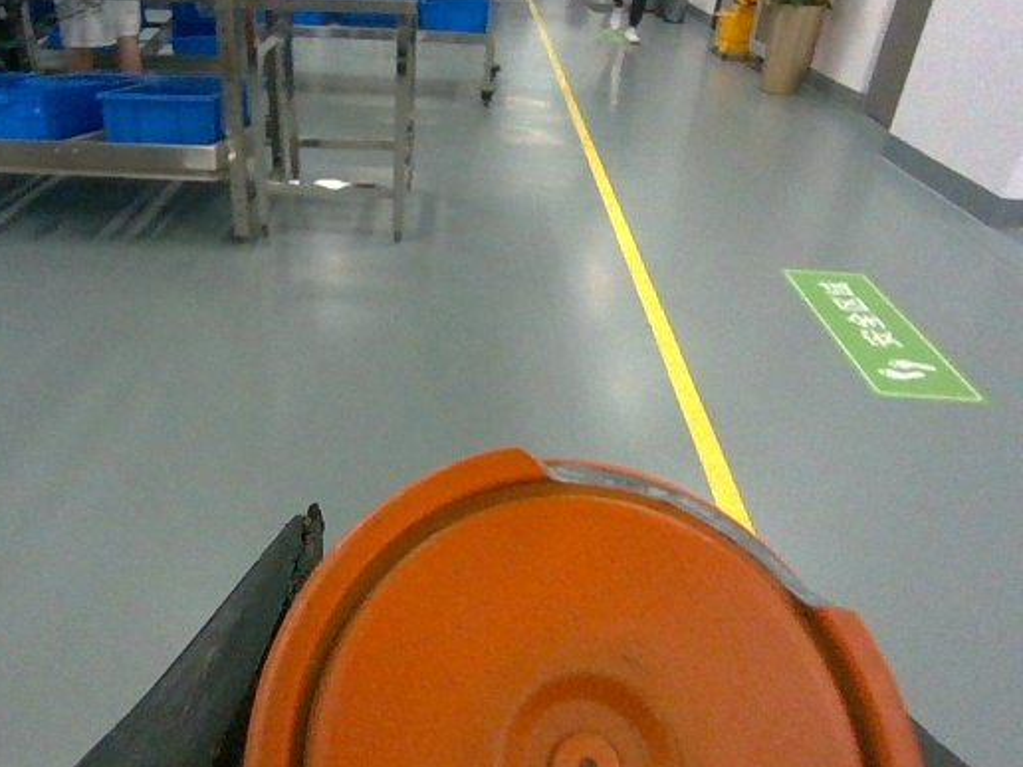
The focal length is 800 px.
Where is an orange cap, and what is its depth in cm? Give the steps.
Position in the image: (566, 657)
Edge pixels: (280, 631), (869, 631)
Size in the image = 869 - 280 = 589 px
True size: about 5.3 cm
Distance = focal length * true size / size in the image = 800 * 5.3 / 589 = 7.2 cm
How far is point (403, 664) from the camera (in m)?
0.07
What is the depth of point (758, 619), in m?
0.07
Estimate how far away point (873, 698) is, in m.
0.07
